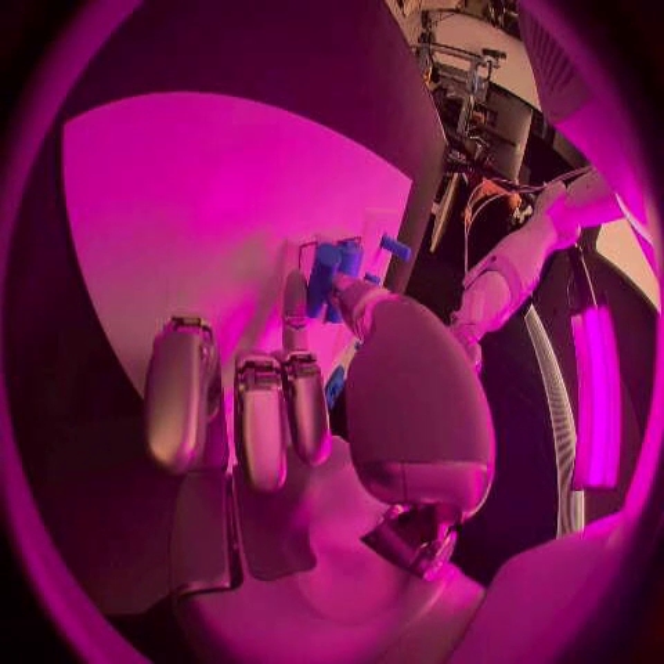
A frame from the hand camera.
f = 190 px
Operator: Depth reading at the spot at pixel [233, 174]?
Robot: Roughly 6.9 cm.
Operator: Could you estimate how far the spot at pixel [256, 145] is from the camera?
Robot: It's roughly 7.0 cm from the lens.
Operator: Give the 3D distance separating the spot at pixel [399, 188] and the spot at pixel [217, 180].
Robot: They're about 25.7 cm apart.
Operator: Need to know the nearer one: the spot at pixel [212, 180] or the spot at pixel [262, 205].
Robot: The spot at pixel [212, 180], I think.
Operator: Is the spot at pixel [217, 180] farther from the camera than the spot at pixel [473, 289], or is it the other way around?
Robot: The spot at pixel [473, 289] is further away.
Operator: Estimate the camera's range to the spot at pixel [399, 188].
Robot: About 23.2 cm.
